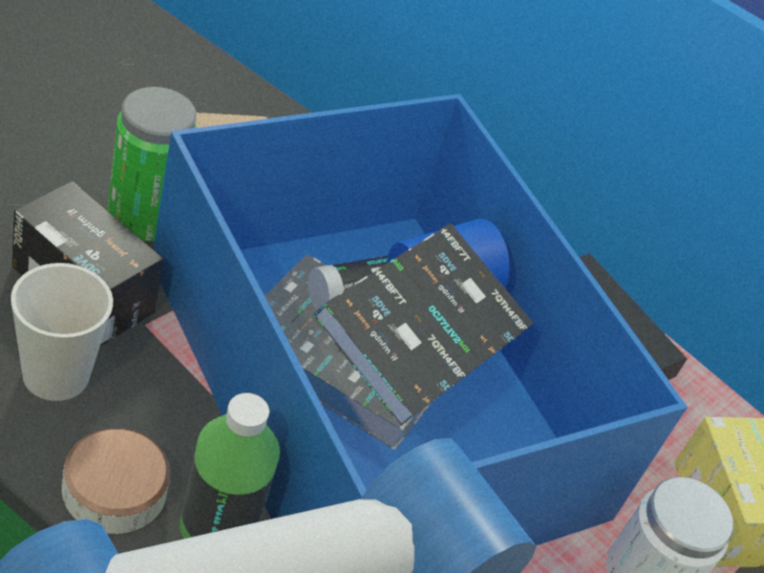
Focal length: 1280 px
(1) How far from the jar located at 144,156 is the cup located at 59,311?
Solution: 7 in
(2) From the camera, how far is the can located at 116,479?
Solution: 40 in
(3) From the can located at 116,479, how far is pixel 16,267?
Solution: 11 in
(4) Estimate, in the real 3D scene, the distance from pixel 710,235 to pixel 734,435.
Solution: 19 in
